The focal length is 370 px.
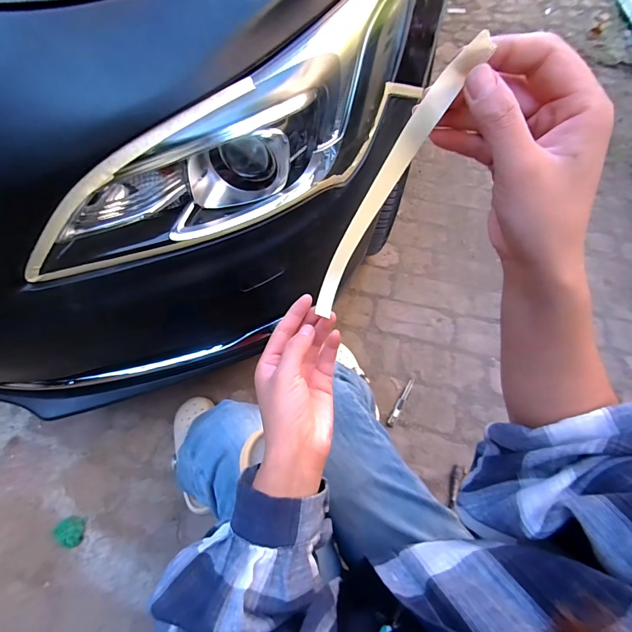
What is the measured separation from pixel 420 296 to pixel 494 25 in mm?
1799

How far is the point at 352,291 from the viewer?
1.12 m

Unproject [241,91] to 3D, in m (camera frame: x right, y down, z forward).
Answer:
(-0.079, -0.237, 0.389)

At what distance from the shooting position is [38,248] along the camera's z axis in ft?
1.39

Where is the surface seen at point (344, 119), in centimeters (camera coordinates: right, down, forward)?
(3.6, -25.3, 47.7)

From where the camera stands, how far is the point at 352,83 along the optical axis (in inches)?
18.20

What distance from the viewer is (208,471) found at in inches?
18.38

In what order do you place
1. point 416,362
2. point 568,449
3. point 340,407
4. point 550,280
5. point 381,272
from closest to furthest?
point 550,280, point 568,449, point 340,407, point 416,362, point 381,272

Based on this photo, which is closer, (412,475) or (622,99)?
(412,475)

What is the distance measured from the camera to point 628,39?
184.9 cm

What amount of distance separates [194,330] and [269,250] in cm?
18.0

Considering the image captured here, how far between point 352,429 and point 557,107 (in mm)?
396

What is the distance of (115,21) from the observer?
337 millimetres

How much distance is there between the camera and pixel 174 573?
30.8 centimetres

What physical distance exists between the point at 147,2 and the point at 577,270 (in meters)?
0.43

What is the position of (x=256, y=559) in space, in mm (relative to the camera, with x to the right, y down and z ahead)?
(-47, 191, 290)

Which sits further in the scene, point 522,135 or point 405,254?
point 405,254

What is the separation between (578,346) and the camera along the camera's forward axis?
0.900 ft

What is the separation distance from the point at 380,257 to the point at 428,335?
0.999 feet

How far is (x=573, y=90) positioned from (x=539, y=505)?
282mm

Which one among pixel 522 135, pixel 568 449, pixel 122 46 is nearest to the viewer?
pixel 522 135

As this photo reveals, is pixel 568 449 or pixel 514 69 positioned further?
pixel 568 449

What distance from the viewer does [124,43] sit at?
13.66 inches
